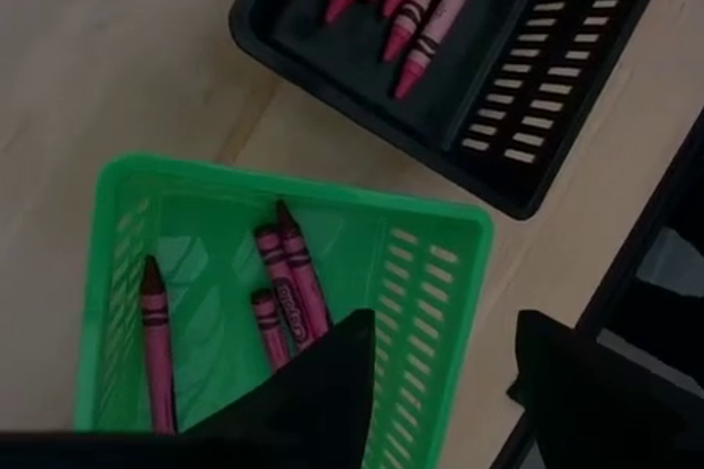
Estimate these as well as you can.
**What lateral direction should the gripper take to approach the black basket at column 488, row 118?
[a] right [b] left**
a

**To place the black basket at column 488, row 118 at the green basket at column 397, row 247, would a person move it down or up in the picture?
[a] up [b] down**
b

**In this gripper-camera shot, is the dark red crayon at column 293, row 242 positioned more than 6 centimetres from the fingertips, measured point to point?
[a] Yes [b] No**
a

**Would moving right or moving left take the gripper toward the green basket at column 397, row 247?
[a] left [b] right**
a

